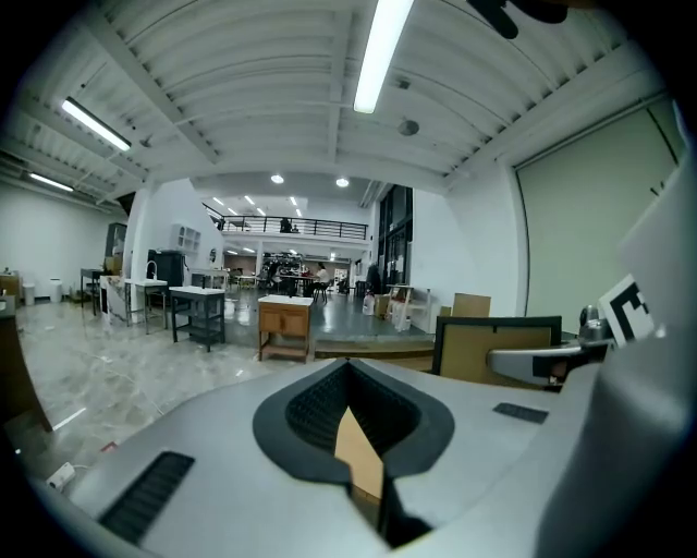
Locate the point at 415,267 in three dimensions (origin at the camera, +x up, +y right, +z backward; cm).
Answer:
(24.7, 152.6, -352.2)

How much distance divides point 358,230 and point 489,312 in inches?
216.37

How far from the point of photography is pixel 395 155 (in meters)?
2.048

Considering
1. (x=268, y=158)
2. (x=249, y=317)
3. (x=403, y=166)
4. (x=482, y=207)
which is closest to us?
(x=482, y=207)

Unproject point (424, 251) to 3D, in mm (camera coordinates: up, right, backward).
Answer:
(565, 1586, -3193)

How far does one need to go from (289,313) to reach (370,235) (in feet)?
17.695

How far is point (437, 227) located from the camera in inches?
108.63

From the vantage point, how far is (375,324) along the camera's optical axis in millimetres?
2952

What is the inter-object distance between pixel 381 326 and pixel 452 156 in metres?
2.962

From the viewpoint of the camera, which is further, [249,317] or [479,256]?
[249,317]

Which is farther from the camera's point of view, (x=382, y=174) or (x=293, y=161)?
(x=382, y=174)

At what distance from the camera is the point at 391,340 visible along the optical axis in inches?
91.72

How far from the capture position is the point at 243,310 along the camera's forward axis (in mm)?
2946

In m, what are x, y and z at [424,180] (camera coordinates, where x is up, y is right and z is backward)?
(1.606, 1.257, -2.320)

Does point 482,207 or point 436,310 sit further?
point 436,310

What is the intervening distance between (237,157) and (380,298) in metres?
3.741

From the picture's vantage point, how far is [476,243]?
6.062 feet

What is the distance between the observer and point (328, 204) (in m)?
6.204

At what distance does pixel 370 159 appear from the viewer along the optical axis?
7.114 ft

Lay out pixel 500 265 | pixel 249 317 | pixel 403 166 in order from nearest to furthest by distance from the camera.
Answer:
1. pixel 500 265
2. pixel 403 166
3. pixel 249 317

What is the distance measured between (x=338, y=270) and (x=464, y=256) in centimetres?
533.3

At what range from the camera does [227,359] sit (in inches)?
63.80

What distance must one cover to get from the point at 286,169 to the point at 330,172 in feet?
2.207
